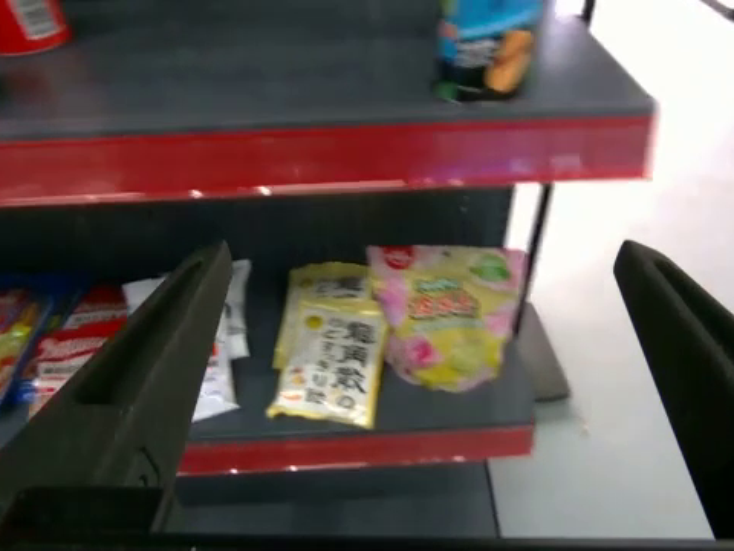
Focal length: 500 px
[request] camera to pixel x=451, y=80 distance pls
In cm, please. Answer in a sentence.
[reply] Pixel x=451, y=80 lies at roughly 31.3 centimeters from the camera.
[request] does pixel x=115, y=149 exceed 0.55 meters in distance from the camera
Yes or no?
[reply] no
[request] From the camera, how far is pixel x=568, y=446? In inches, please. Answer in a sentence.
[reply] The distance from the camera to pixel x=568, y=446 is 46.5 inches.
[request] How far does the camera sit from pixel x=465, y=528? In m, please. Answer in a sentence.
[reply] In this image, the depth of pixel x=465, y=528 is roughly 0.929 meters.
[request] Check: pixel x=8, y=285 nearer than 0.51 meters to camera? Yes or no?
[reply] no
